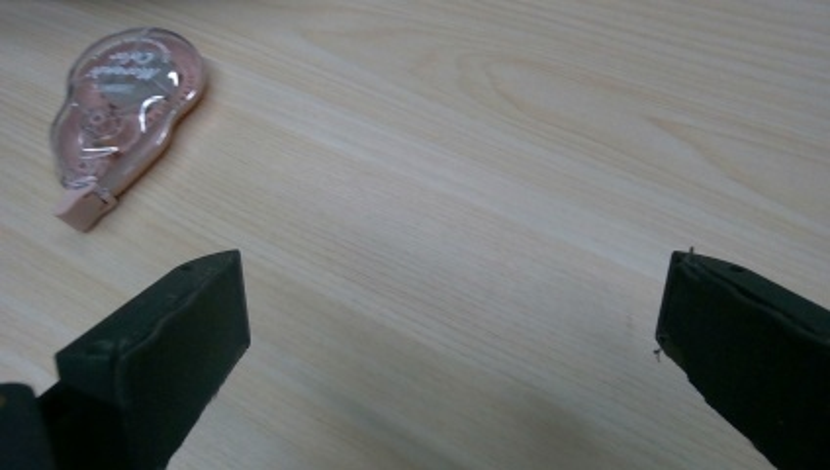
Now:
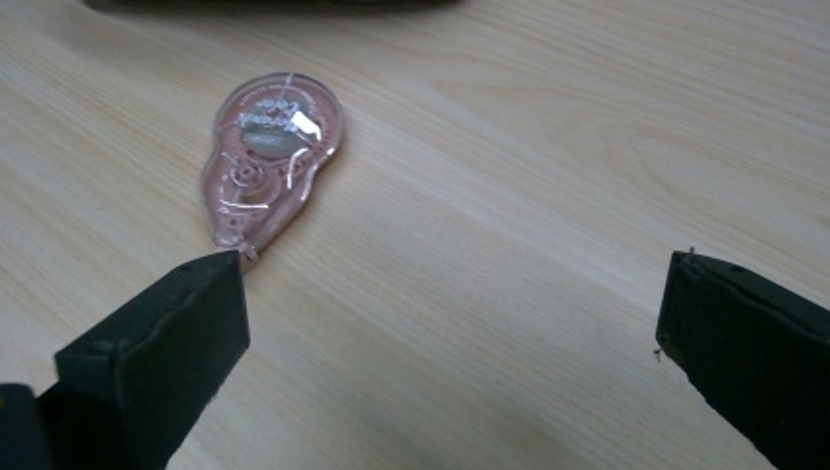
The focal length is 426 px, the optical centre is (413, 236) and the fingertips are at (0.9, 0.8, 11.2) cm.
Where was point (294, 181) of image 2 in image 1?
[151, 125]
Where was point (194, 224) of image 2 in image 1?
[49, 175]
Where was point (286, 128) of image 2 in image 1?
[140, 76]
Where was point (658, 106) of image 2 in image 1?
[511, 35]
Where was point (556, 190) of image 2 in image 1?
[411, 116]
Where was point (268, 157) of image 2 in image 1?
[121, 105]
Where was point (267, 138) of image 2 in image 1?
[120, 87]
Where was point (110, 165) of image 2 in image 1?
out of view
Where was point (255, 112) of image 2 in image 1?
[108, 65]
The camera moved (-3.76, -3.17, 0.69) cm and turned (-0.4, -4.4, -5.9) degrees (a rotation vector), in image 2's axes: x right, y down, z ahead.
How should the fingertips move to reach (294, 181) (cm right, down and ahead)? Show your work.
In image 1: (151, 125)
Lens distortion: small
With the camera's turn undone = (151, 125) rotated by (0.4, 4.4, 5.9) degrees = (206, 103)
Shift in x = 206 - 294 = -88 px
Pixels from centre = 206 - 413 = -207 px
Depth = (focal length * move right - pixels from centre * move ahead) / shift = (426 * (-3.76) - (-207) * 0.69) / (-88) = (-1601.76 - (-142.83)) / (-88) = -1458.93 / (-88) = 16.6 cm
Right of the camera = (x - centre x) * depth / focal length = (294 - 413) * 16.6 / 426 = -4.6 cm
Down from the camera = (y - centre y) * depth / focal length = (181 - 236) * 16.6 / 426 = -2.1 cm
Offset = (right, down, depth) - fingertips = (-4.6, -2.1, 16.6) - (0.9, 0.8, 11.2) = (-5.5, -2.9, 5.4) cm
Between the fingers? no
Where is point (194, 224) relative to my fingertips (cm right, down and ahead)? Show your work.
In image 1: (49, 175)
Lens distortion: small
With the camera's turn undone = (49, 175) rotated by (0.4, 4.4, 5.9) degrees = (109, 142)
Shift in x = 109 - 194 = -85 px
Pixels from centre = 109 - 413 = -304 px
Depth = (focal length * move right - pixels from centre * move ahead) / shift = (426 * (-3.76) - (-304) * 0.69) / (-85) = (-1601.76 - (-209.76)) / (-85) = -1392 / (-85) = 16.4 cm
Right of the camera = (x - centre x) * depth / focal length = (194 - 413) * 16.4 / 426 = -8.4 cm
Down from the camera = (y - centre y) * depth / focal length = (224 - 236) * 16.4 / 426 = -0.5 cm
Offset = (right, down, depth) - fingertips = (-8.4, -0.5, 16.4) - (0.9, 0.8, 11.2) = (-9.3, -1.3, 5.2) cm
Between the fingers? no
